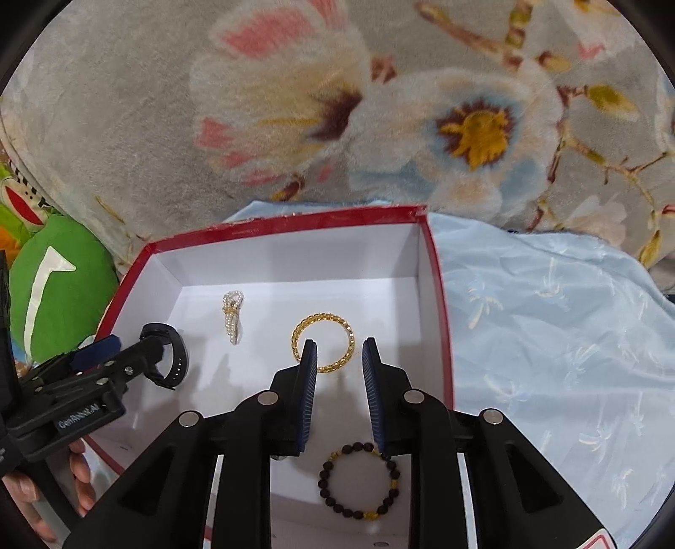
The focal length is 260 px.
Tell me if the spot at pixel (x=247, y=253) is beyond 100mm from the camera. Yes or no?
Yes.

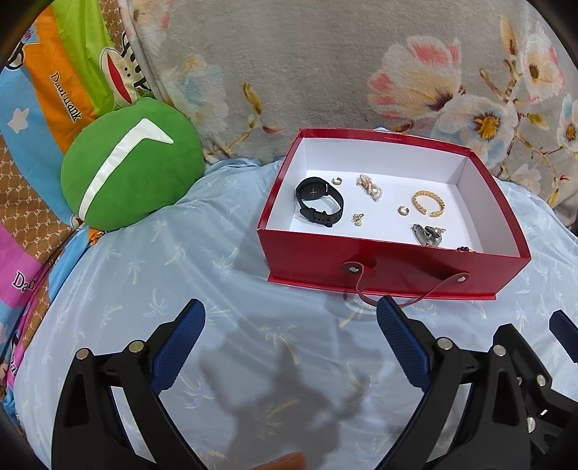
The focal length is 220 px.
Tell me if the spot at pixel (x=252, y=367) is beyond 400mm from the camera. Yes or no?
No.

